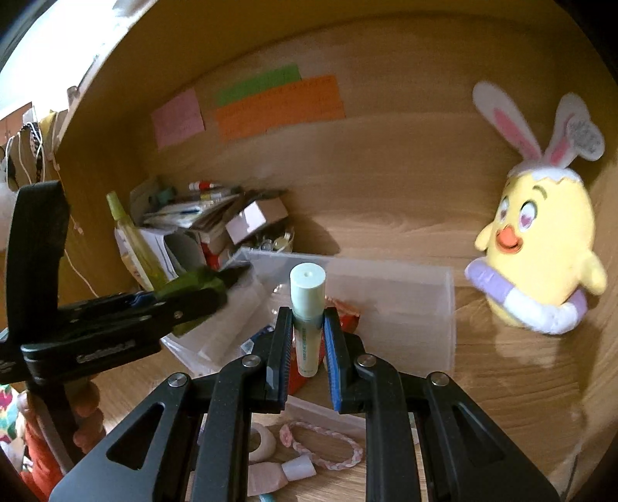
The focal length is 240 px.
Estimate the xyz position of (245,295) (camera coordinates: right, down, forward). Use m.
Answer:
(-0.080, 0.052, 0.313)

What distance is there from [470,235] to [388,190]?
14.1 centimetres

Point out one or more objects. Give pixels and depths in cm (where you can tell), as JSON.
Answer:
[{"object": "pale green tube", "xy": [307, 305], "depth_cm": 10.7}, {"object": "pink braided band", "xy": [328, 444]}]

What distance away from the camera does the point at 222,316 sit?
0.28 meters

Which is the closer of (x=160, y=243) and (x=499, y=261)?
(x=499, y=261)

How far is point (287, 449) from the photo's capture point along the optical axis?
0.16 m

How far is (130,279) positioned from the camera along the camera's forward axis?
0.44 m

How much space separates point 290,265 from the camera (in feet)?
0.94

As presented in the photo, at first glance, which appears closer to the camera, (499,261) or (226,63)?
(499,261)

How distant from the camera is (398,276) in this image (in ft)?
0.77

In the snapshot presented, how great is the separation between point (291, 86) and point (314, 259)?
23.5cm

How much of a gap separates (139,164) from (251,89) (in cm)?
34.5

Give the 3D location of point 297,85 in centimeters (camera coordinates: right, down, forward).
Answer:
(-1.0, -22.9, 26.0)

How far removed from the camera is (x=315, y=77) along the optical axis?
9.66 inches

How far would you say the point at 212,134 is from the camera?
13.79 inches

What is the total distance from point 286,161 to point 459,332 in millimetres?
326

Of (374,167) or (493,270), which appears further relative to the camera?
(374,167)

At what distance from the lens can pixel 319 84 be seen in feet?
0.82
